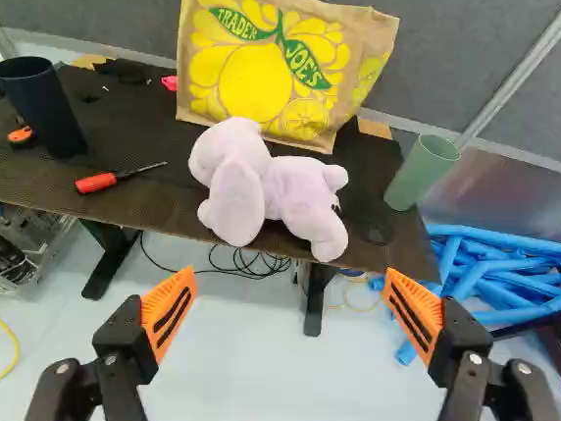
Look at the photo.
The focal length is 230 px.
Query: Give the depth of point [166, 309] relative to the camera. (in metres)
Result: 0.135 metres
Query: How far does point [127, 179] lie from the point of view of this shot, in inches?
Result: 19.2 inches
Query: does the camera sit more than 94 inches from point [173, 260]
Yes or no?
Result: no
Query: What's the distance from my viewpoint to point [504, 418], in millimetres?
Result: 90 millimetres
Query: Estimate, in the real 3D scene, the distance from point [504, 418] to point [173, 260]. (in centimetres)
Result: 108.3 centimetres
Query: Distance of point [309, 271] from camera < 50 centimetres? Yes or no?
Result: no
